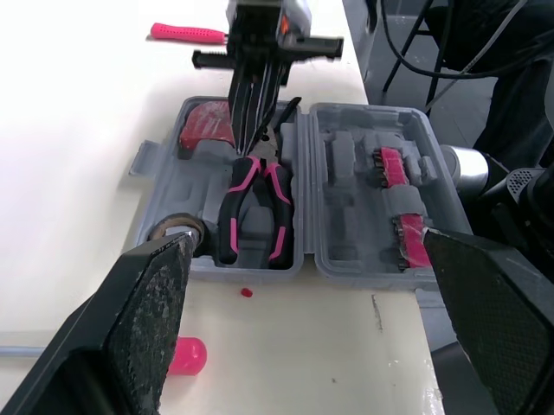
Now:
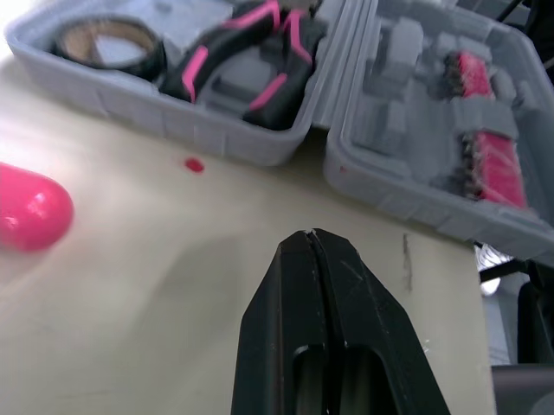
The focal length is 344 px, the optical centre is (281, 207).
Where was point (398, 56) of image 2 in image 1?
[341, 174]
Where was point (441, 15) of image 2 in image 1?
[363, 113]
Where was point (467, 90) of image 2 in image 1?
[389, 183]
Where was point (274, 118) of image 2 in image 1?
[284, 257]
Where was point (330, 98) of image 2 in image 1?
[309, 230]
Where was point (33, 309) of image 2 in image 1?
[209, 401]
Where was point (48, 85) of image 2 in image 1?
hidden
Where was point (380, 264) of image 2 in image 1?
[362, 320]
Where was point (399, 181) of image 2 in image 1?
[359, 275]
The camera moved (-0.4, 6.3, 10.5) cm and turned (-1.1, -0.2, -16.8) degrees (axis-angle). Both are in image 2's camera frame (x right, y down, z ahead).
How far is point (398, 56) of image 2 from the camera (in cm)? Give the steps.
In image 1: (341, 174)
Lens distortion: small
With the camera's turn undone = (341, 174) rotated by (1.1, 0.2, 16.8) degrees = (350, 186)
Parallax in y = 186 − 56 = 130 px
Pixels from centre = 186 − 207 = -21 px
Depth = (focal length × move down − pixels from centre × move ahead) / parallax = (344 × 6.3 − (-21) × 10.5) / 130 = (2167.2 − (-220.5)) / 130 = 2387.7 / 130 = 18.4 cm
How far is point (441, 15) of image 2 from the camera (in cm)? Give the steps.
In image 1: (363, 113)
Lens distortion: small
With the camera's turn undone = (363, 113) rotated by (1.1, 0.2, 16.8) degrees = (389, 134)
Parallax in y = 134 − 15 = 119 px
Pixels from centre = 134 − 207 = -73 px
Depth = (focal length × move down − pixels from centre × move ahead) / parallax = (344 × 6.3 − (-73) × 10.5) / 119 = (2167.2 − (-766.5)) / 119 = 2933.7 / 119 = 24.7 cm
